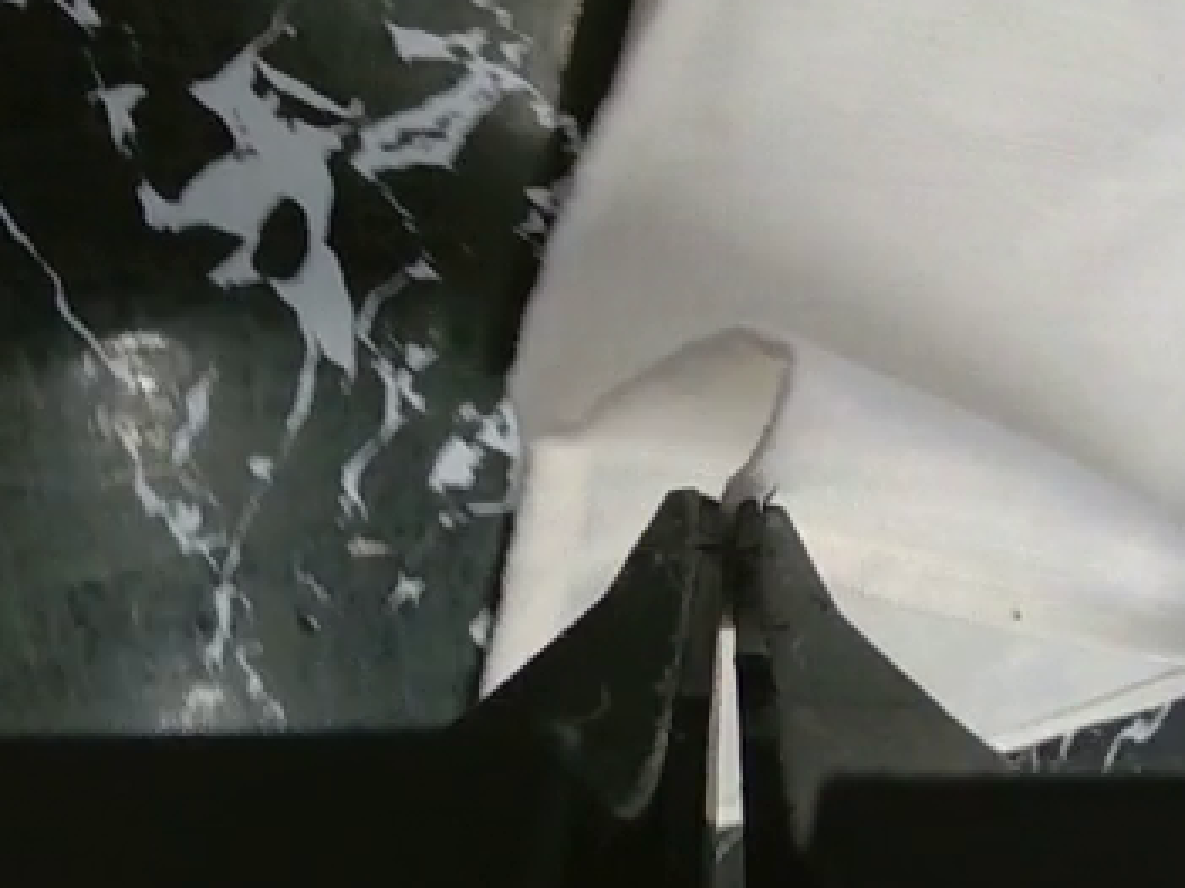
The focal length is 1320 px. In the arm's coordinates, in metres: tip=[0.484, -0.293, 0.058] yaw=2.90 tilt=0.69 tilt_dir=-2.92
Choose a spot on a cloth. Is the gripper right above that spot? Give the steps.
Cloth: at (1156, 140)
Going straight down, the gripper lands at: (565, 368)
Gap right in the picture ≈ 0.114 m
Gap up in the picture ≈ 0.006 m
Picture right, in the arm's axes = (cos(yaw), sin(yaw)) = (cos(2.90), sin(2.90)) = (-0.971, 0.239)
Picture up, in the arm's axes = (-sin(yaw), cos(yaw)) = (-0.239, -0.971)
Move = gap right · picture right + gap up · picture up = 0.114 · (-0.971, 0.239) + 0.006 · (-0.239, -0.971) = (-0.112, 0.021) m
New position = tip + move = (0.484, -0.293) + (-0.112, 0.021) = (0.372, -0.272) m
Distance to move = √((-0.112)² + 0.021²) = 0.114 m
Lined up (within 0.02 m)? 0.114 ≥ 0.02, so no
